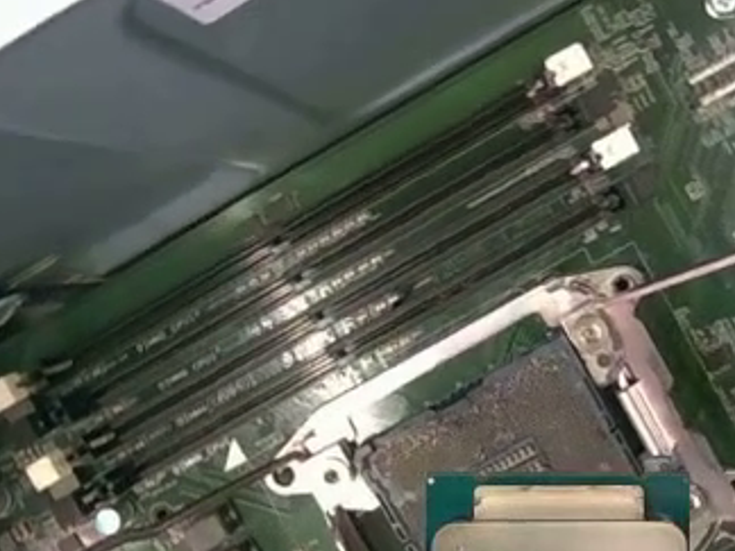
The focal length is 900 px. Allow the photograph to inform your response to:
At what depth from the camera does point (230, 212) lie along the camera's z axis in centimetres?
22.4

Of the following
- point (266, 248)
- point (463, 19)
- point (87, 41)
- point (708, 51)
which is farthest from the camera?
point (266, 248)

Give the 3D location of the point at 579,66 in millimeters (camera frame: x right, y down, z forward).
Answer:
(45, -45, 188)

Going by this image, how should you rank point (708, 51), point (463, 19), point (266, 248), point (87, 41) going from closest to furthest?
point (87, 41), point (463, 19), point (708, 51), point (266, 248)

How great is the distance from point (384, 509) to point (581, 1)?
0.423ft

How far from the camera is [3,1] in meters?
0.07

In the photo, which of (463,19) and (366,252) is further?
(366,252)

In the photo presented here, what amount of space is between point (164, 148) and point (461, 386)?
92mm

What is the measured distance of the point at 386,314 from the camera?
0.703 ft

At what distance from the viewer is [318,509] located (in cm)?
22.4

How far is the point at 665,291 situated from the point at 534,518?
7.9 cm

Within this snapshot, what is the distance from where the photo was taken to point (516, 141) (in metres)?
0.21

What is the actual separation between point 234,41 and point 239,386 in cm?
11.7

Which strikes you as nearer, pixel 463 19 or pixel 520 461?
pixel 463 19

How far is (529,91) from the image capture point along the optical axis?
0.20m

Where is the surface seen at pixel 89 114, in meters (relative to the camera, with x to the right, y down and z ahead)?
(-0.037, -0.022, 0.126)

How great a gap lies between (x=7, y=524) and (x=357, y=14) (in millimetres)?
167

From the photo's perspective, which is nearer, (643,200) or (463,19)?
(463,19)

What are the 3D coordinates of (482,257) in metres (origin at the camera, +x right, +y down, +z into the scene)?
(0.027, -0.004, 0.210)

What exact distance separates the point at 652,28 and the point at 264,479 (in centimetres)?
14.3

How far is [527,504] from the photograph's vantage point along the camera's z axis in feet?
0.50

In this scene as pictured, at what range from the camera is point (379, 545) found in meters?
0.22

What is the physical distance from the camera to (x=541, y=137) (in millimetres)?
203
